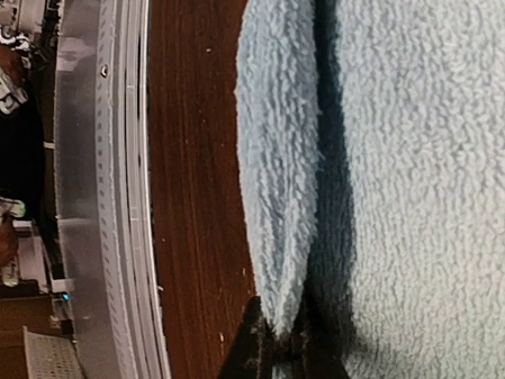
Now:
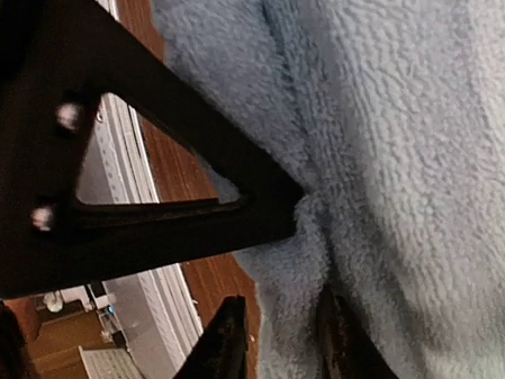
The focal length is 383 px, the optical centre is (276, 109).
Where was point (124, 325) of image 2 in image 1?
[76, 315]
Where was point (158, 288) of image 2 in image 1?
[121, 273]
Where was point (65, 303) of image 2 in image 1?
[22, 279]
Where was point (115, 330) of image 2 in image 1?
[65, 317]
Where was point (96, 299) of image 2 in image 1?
[53, 282]
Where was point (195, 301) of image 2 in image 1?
[160, 289]
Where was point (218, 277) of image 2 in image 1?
[198, 262]
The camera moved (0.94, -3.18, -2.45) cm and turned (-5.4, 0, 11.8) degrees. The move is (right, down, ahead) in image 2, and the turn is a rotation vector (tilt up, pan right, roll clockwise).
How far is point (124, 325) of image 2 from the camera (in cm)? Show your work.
Same point in image 1: (76, 315)
Lens distortion: too large to triangulate
Estimated depth ≈ 57.9 cm
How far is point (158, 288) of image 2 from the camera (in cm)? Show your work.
Same point in image 1: (121, 273)
Lens distortion: too large to triangulate
Estimated depth ≈ 29.8 cm
